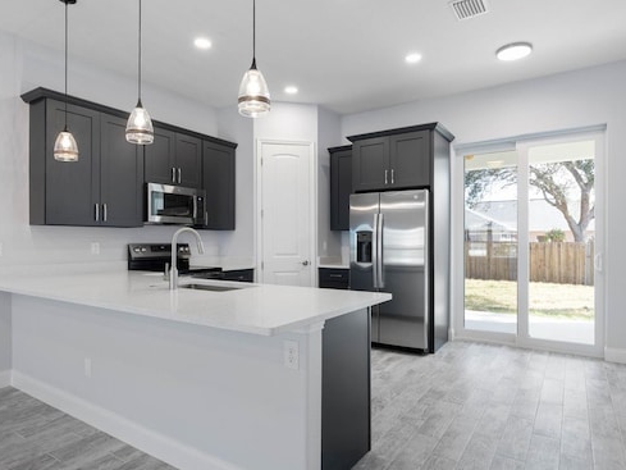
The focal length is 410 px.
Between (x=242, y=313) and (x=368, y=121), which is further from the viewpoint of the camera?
(x=368, y=121)

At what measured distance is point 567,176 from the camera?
4458mm

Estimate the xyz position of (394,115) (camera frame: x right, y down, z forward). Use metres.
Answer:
(1.05, -1.53, 5.35)

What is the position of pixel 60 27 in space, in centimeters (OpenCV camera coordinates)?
(-205, -168, 330)

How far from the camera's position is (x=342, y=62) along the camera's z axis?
159 inches

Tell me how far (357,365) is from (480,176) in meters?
3.54

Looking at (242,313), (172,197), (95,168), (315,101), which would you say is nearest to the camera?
(242,313)

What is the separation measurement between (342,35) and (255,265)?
107 inches

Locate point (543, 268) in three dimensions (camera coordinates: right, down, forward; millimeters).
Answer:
(2504, 364, 4555)

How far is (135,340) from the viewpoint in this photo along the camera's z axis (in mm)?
2393

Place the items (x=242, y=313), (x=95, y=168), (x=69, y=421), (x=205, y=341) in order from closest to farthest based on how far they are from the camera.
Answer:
(x=242, y=313)
(x=205, y=341)
(x=69, y=421)
(x=95, y=168)

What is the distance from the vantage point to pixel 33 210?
3410mm

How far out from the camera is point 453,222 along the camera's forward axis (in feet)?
16.4

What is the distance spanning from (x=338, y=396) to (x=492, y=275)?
344 centimetres

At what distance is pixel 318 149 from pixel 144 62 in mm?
2209

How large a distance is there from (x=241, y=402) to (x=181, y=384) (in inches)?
17.1

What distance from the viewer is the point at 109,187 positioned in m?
3.77

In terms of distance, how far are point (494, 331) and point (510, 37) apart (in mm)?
3071

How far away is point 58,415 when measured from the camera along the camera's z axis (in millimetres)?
2761

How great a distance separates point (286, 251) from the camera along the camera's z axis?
5.09 metres

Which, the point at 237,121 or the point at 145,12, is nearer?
the point at 145,12

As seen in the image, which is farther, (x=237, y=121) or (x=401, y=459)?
(x=237, y=121)

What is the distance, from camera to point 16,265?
3.35 meters
